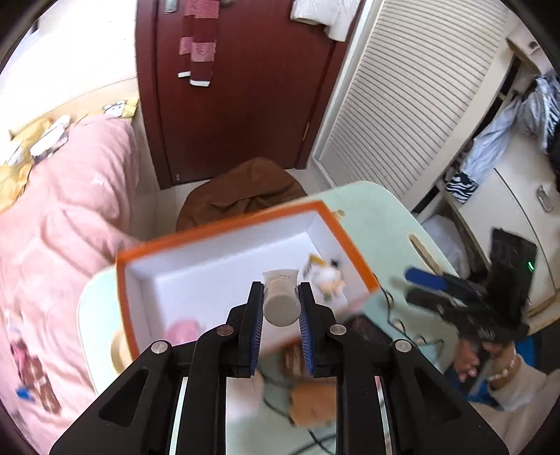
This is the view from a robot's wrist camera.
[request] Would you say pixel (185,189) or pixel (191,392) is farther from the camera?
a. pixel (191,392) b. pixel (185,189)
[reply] b. pixel (185,189)
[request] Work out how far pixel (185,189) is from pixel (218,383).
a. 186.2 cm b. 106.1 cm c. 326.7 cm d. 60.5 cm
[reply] b. 106.1 cm
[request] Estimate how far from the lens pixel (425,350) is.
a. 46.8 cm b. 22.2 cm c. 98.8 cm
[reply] b. 22.2 cm
